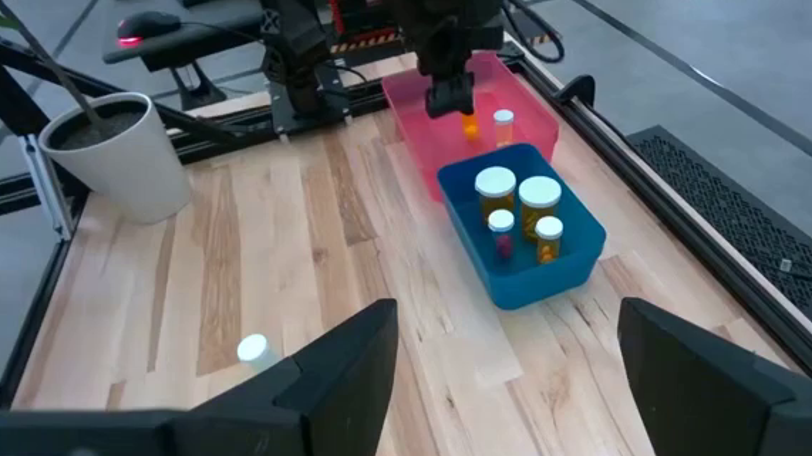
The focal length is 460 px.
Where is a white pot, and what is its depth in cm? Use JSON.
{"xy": [127, 166], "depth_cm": 59.7}
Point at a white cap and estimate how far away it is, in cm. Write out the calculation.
Pixel: (541, 189)
Opposite edges: (519, 192), (561, 192)
Span in the image = 561 − 519 = 42 px
Real span ≈ 4.5 cm
Depth = focal length × real span ÷ span in the image = 460 × 4.5 ÷ 42 = 49.3 cm
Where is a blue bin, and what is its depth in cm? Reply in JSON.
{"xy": [522, 281], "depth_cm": 45.4}
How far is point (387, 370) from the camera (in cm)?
9.8
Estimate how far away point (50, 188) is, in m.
0.647
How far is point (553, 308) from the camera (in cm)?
48.0
